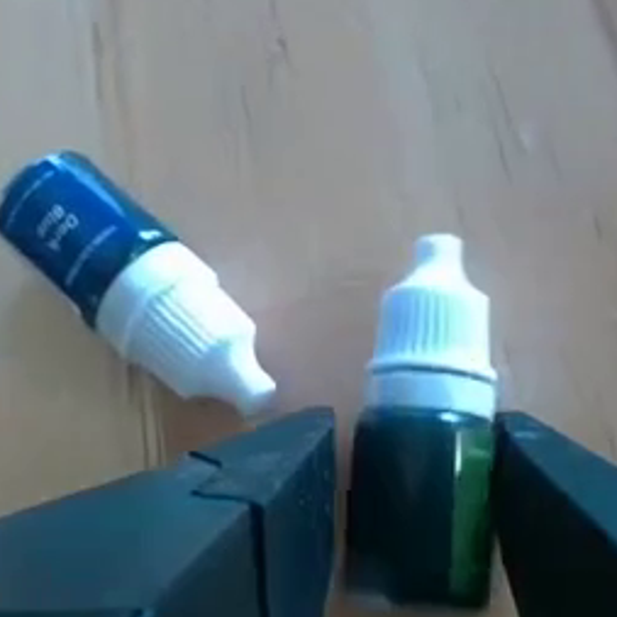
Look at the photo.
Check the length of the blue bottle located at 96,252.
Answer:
Roughly 4.8 cm.
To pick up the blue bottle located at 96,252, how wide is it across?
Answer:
The blue bottle located at 96,252: about 1.7 cm.
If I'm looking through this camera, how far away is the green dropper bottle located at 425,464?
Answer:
Around 9.6 cm.
